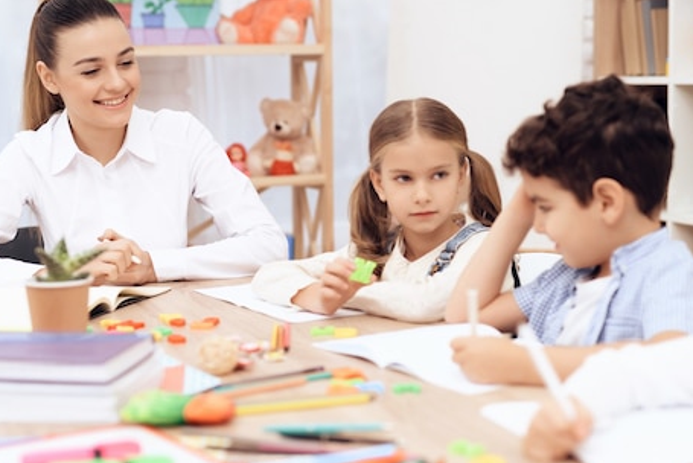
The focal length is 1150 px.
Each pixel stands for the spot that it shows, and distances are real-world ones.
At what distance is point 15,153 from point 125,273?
1.62ft

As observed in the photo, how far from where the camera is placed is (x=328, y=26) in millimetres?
3630

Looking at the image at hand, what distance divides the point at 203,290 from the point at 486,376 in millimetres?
841

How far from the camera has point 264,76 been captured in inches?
156

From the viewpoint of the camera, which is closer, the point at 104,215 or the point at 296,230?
the point at 104,215

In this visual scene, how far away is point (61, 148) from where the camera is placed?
2387 mm

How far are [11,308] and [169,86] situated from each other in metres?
2.18

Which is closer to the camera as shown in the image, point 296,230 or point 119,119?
point 119,119

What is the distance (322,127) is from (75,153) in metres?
1.40

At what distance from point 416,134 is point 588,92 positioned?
450mm

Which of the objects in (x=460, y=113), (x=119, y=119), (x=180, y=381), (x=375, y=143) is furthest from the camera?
(x=460, y=113)

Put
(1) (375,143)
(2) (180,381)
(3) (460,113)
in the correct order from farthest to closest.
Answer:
(3) (460,113), (1) (375,143), (2) (180,381)

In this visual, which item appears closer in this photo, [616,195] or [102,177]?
[616,195]

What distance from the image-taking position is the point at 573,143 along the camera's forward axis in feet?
4.39

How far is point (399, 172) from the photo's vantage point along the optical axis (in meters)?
1.81

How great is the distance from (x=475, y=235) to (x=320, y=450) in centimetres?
81

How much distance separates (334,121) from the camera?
4135mm

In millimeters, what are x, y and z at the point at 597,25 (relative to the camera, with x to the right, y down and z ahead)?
(805, -661, 3729)

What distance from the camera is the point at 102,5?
7.94ft

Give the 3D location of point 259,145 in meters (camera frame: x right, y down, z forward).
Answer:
(-0.28, -0.27, 3.68)

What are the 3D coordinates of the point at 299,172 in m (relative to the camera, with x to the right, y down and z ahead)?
(-0.15, -0.19, 3.69)

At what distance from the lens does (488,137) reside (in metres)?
3.57

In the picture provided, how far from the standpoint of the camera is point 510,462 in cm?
100
